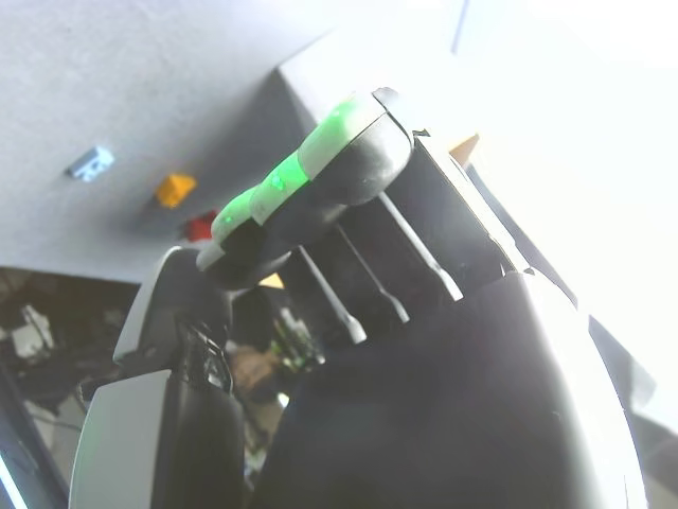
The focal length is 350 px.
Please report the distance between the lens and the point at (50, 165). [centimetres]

29.1 cm

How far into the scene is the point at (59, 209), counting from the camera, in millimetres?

338 mm

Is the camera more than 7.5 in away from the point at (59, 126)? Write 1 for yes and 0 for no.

1

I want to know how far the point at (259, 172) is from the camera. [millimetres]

491 mm

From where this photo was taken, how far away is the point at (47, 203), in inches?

12.7 in

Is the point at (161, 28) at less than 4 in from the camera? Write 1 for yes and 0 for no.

0

